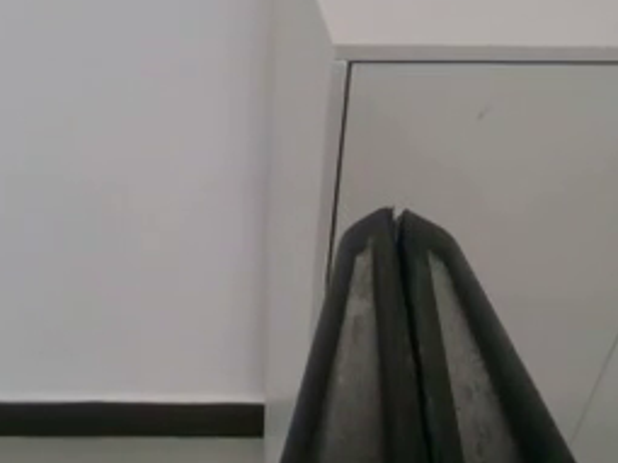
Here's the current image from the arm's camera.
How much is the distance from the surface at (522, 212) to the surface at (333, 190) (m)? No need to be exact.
0.11
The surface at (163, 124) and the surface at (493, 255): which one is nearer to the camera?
surface at (493, 255)
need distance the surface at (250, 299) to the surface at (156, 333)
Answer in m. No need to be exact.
0.11
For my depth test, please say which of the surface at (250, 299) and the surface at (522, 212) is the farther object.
surface at (250, 299)
